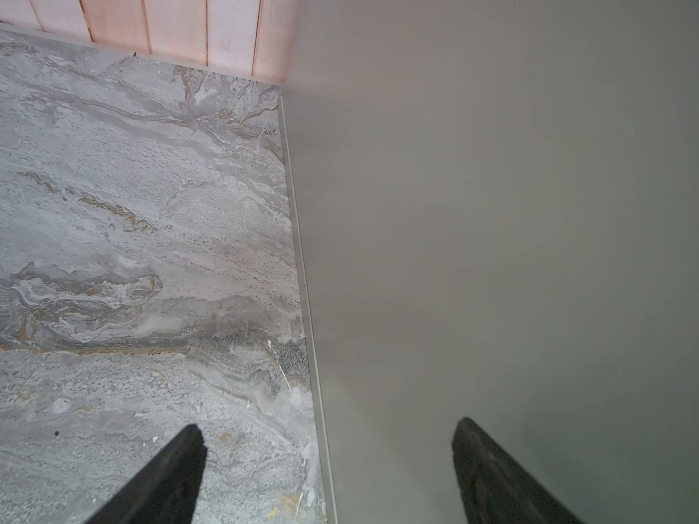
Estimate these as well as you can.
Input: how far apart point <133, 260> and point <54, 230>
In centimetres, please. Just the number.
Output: 6.8
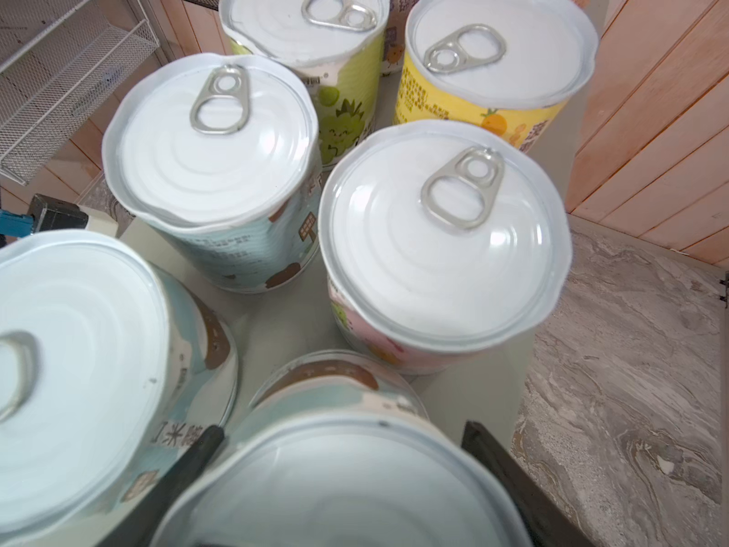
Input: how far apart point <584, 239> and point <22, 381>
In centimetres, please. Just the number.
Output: 70.8
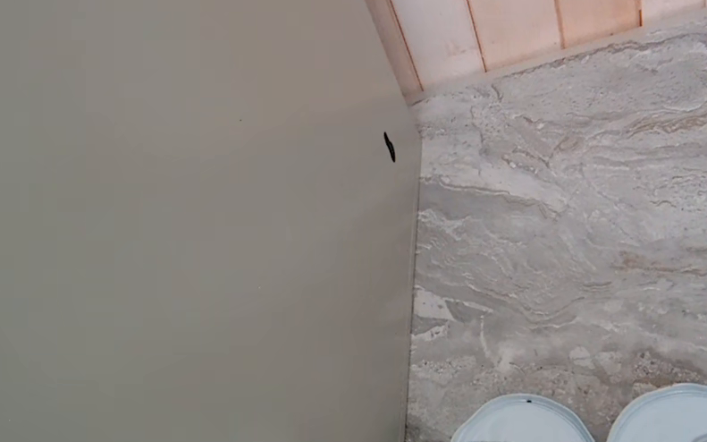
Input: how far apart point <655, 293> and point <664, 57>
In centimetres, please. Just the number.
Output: 20.8
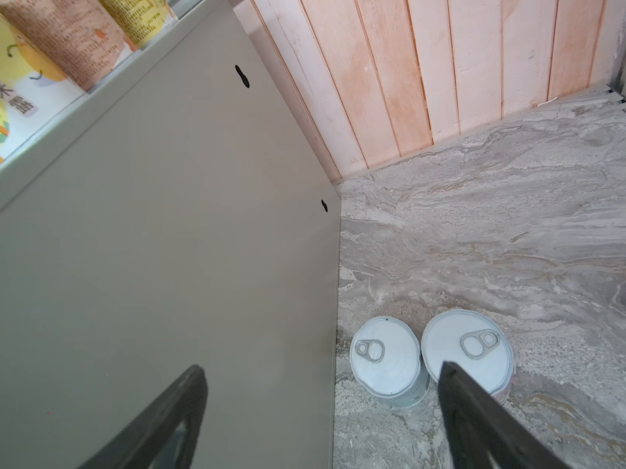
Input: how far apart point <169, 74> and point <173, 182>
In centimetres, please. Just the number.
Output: 8.7
